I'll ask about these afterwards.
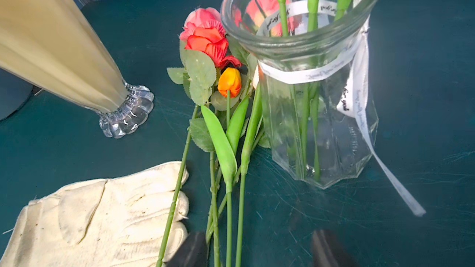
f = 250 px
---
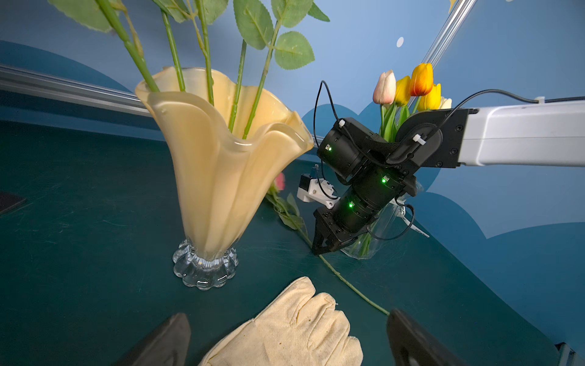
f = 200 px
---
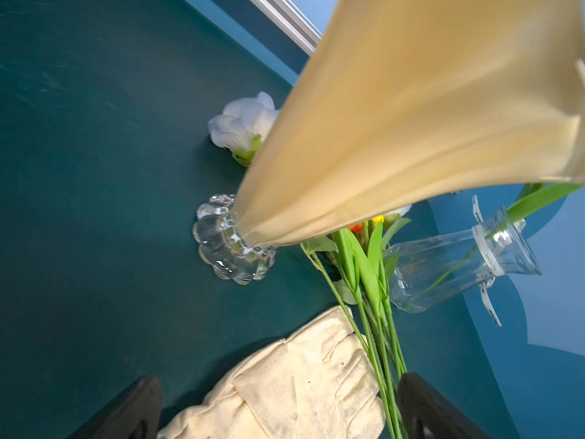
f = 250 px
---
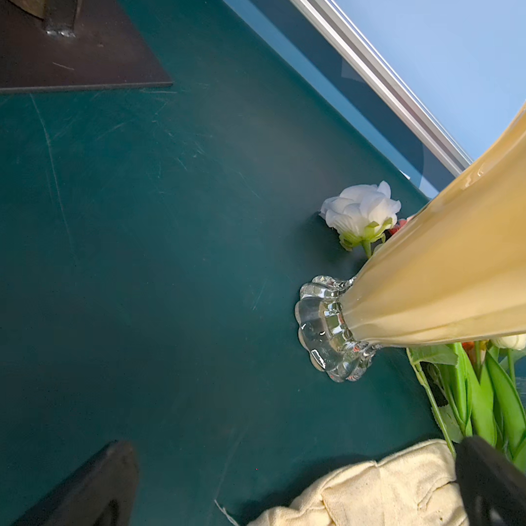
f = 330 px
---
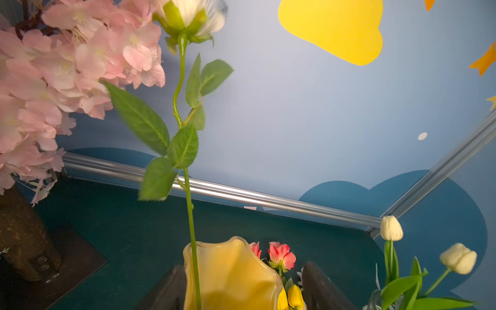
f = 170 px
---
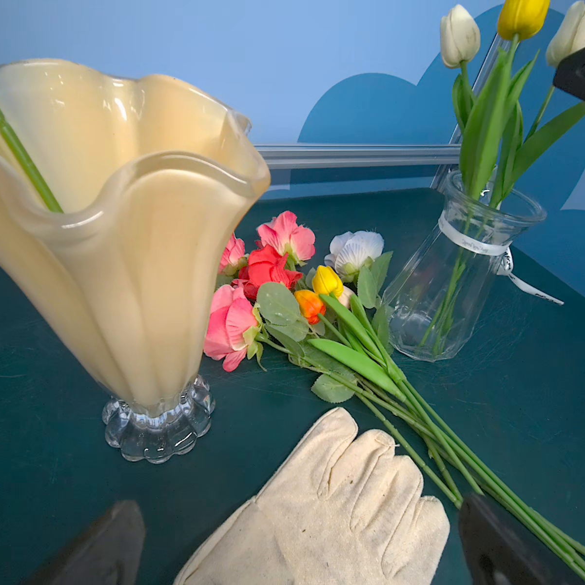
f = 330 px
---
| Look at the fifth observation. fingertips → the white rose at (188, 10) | 19.2 cm. |
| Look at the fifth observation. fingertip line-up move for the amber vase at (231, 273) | Left by 1.9 cm; down by 14.3 cm. |
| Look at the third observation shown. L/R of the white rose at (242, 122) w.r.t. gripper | Left. |
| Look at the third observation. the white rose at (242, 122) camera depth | 23.8 cm. |
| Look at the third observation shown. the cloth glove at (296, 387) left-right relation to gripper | Right. |
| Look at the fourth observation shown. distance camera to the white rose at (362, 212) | 30.5 cm. |
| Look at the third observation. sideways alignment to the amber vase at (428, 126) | Right by 5.6 cm. |
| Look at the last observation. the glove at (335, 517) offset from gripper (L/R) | Right by 2.6 cm. |
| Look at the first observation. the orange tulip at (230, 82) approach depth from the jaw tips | 25.8 cm. |
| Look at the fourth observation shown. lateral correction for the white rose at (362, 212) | Right by 5.7 cm. |
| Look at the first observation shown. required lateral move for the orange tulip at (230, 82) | Left. |
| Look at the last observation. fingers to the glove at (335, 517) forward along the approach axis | 9.7 cm. |
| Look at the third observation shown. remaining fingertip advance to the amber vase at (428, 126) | 3.8 cm. |
